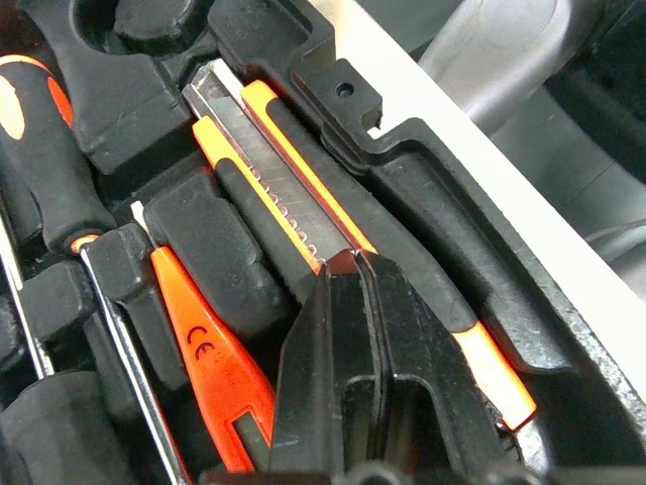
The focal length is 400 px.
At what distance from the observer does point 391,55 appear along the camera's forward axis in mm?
141

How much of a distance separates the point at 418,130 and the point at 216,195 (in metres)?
0.058

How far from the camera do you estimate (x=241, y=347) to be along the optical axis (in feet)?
0.337

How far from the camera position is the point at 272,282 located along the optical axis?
105mm

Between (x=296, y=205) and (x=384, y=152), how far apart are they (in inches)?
1.10

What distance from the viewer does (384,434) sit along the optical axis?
0.064m

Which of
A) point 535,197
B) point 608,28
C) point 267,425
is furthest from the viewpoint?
point 608,28

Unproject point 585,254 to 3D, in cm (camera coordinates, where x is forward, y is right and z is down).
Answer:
(11.3, 7.5, 0.3)

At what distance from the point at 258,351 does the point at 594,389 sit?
0.078 meters

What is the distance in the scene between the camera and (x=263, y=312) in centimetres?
10.4

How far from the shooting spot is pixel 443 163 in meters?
0.100

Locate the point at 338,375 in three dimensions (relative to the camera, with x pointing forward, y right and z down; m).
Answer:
(0.058, 0.002, 0.019)

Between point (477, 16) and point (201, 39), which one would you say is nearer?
point (201, 39)

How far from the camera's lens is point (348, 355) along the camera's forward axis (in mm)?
62

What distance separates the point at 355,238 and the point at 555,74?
31.1 cm

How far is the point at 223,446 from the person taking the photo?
9.3 centimetres

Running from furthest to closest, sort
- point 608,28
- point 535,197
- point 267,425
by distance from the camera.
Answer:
point 608,28 > point 535,197 > point 267,425

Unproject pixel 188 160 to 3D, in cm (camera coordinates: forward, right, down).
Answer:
(13.7, -4.6, -2.8)

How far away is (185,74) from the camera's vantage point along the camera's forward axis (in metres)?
0.138

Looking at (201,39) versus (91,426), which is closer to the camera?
(91,426)

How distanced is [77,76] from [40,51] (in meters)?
0.033

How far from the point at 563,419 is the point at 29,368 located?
0.139 meters

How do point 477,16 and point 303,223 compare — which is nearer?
point 303,223
